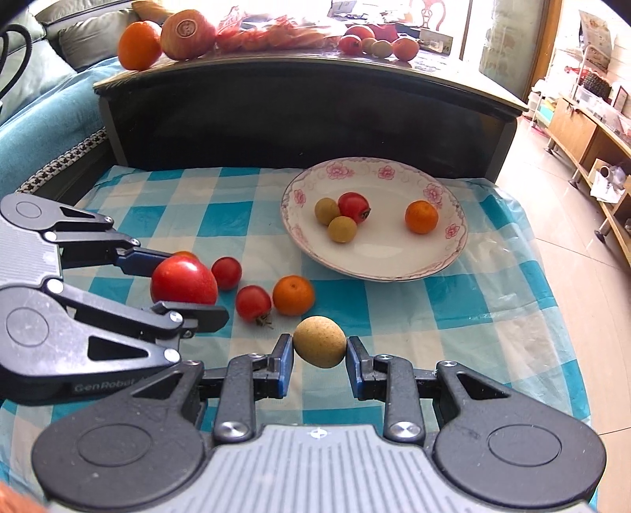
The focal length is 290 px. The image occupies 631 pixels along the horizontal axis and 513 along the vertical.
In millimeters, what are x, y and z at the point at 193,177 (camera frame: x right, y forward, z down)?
(-168, 359, -131)

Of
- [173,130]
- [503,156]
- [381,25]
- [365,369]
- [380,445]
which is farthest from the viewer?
[381,25]

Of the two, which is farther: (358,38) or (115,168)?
(115,168)

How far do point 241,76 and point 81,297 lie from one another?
31.7 cm

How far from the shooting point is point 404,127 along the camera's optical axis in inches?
12.38

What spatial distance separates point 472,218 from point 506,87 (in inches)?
105.58

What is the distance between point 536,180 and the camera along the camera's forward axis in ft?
3.291

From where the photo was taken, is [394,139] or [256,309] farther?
[394,139]

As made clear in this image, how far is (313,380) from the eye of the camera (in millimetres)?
203

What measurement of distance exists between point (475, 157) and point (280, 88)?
0.262 metres

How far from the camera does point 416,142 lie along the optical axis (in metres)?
0.326

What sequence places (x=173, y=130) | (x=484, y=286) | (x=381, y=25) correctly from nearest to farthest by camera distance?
(x=484, y=286), (x=173, y=130), (x=381, y=25)

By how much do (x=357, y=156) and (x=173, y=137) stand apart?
10.73 inches

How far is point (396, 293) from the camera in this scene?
9.87 inches

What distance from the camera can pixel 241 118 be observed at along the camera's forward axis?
0.331 m

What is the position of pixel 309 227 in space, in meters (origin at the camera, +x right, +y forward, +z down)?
(-0.008, 0.284, -0.045)

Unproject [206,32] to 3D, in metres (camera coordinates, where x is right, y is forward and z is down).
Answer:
(-0.151, 0.275, -0.327)

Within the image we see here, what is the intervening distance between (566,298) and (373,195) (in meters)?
0.692

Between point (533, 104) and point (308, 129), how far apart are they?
229.6 cm

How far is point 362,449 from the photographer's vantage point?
52 millimetres

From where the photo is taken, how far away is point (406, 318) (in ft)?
0.770

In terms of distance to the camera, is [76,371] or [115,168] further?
[115,168]

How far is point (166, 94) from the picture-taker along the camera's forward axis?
0.319 metres
